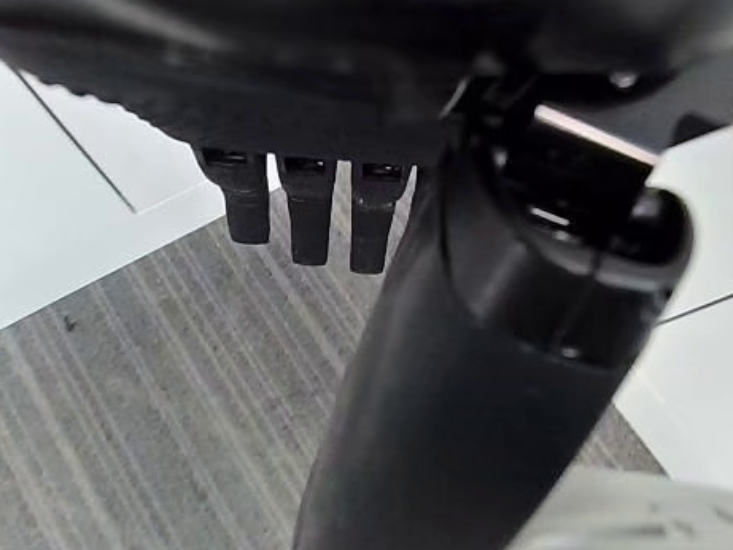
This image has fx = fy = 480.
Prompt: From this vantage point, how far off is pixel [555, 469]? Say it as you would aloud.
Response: Six centimetres

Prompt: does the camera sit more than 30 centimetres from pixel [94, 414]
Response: Yes

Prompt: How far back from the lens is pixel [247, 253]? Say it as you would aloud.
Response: Sixty-eight centimetres

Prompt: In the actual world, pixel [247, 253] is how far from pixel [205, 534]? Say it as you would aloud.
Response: Thirty-six centimetres

